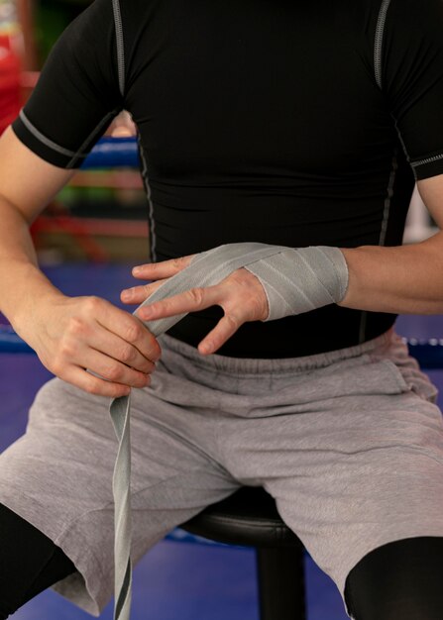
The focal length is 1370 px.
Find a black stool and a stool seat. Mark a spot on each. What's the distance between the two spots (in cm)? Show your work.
Black stool: pixel (269, 545), depth ≈ 174.9 cm
Stool seat: pixel (244, 521), depth ≈ 174.7 cm
Gap across the image ≈ 4.4 cm
Depth gap = 174.9 − 174.7 = 0.2 cm
Total distance = √(gap across the image² + depth gap²) = √(4.4² + 0.2²) = 4.4 cm
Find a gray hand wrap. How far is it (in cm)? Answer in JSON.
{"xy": [208, 269], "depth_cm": 163.1}
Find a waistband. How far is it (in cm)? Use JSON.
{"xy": [276, 362], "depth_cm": 185.2}
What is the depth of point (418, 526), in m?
1.555
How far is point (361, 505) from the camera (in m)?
1.619
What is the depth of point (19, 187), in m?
1.960
